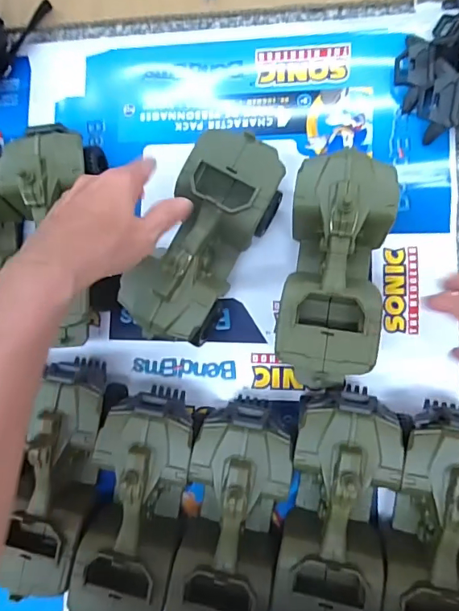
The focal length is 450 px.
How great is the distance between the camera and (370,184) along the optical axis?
0.345 m

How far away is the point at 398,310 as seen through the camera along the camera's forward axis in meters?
0.404

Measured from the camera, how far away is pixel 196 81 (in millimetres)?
446

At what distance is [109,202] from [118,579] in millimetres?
288

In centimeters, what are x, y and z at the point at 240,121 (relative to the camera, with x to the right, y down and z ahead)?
(1.1, -17.8, 43.6)

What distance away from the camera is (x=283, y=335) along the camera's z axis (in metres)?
0.351

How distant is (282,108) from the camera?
431 millimetres

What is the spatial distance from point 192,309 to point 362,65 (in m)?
0.282

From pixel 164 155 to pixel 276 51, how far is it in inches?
5.78

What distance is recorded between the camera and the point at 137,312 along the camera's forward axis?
371 millimetres

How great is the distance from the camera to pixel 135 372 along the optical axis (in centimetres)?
43.2

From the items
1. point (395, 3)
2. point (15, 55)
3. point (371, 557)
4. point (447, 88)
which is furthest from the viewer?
point (15, 55)

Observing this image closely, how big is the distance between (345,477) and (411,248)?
0.209m

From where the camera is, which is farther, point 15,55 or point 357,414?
point 15,55

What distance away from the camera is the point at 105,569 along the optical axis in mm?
355

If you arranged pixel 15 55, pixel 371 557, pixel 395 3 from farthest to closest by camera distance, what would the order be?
pixel 15 55 → pixel 395 3 → pixel 371 557

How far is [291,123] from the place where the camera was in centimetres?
42.9

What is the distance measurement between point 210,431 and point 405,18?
16.17 inches

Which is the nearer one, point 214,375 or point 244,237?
point 244,237

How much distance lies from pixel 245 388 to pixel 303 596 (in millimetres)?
166

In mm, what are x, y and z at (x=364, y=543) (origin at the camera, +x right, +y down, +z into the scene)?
(103, 182, 344)

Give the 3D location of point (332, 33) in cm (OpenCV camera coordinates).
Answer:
(9.8, -25.9, 42.9)

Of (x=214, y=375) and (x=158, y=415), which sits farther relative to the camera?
(x=214, y=375)
